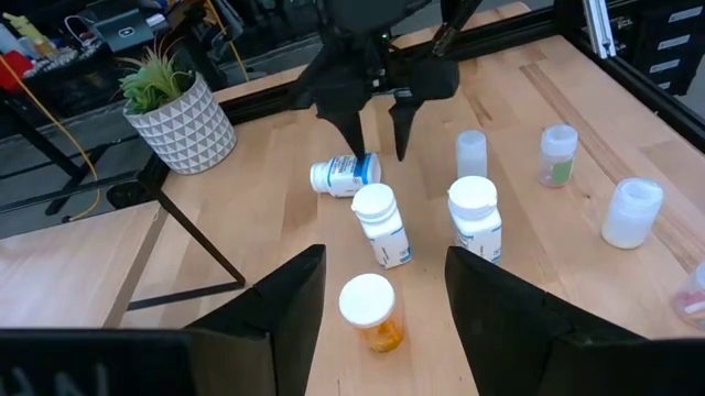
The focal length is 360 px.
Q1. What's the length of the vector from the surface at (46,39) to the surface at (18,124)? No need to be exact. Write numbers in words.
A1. Seven hundred forty-three millimetres.

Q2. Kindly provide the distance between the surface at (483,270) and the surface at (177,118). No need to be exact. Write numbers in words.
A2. Five hundred seventy-two millimetres.

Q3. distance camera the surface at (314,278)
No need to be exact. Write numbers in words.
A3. Eighty-six millimetres.

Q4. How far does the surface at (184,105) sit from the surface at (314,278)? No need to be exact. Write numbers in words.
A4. Five hundred fifty millimetres.

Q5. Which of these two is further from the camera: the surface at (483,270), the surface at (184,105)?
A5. The surface at (184,105).

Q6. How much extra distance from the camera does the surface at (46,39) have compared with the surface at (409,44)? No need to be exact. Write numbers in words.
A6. One thousand four hundred forty-four millimetres.

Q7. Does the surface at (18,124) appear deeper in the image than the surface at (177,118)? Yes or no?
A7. Yes.

